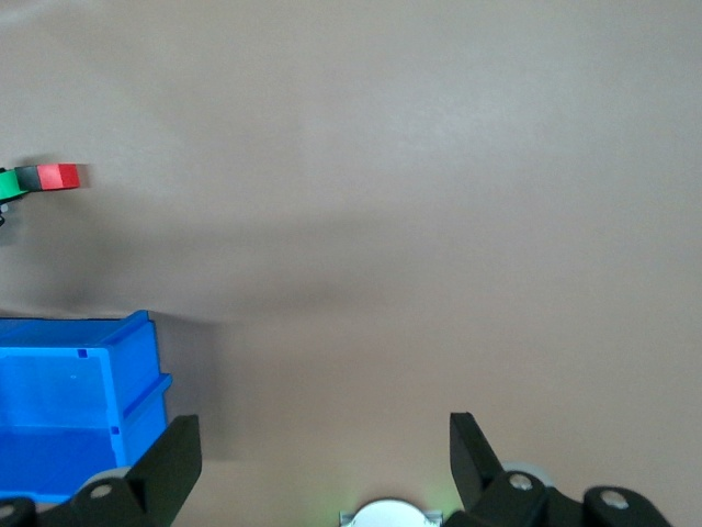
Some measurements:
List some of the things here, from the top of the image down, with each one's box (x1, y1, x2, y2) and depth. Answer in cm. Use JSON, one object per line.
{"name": "red black green block", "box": [14, 164, 80, 192], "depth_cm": 63.1}
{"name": "blue plastic bin", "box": [0, 311, 171, 503], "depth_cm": 75.2}

